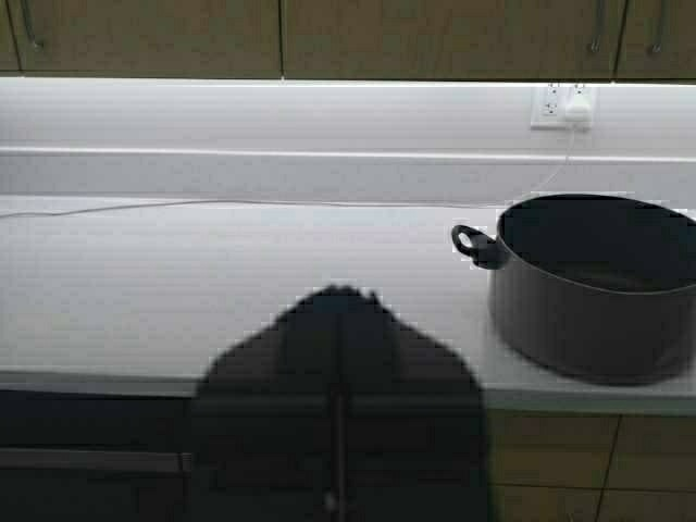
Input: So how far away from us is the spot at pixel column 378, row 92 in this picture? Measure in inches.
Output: 48.0 in
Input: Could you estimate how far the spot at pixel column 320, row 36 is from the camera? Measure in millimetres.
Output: 890 mm
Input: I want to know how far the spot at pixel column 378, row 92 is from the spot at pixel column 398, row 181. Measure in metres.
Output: 0.157 m
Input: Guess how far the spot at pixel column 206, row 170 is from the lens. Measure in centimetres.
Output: 130.2 cm
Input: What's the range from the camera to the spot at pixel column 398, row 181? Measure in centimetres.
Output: 127.8 cm
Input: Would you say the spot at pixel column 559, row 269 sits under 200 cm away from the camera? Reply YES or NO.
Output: YES
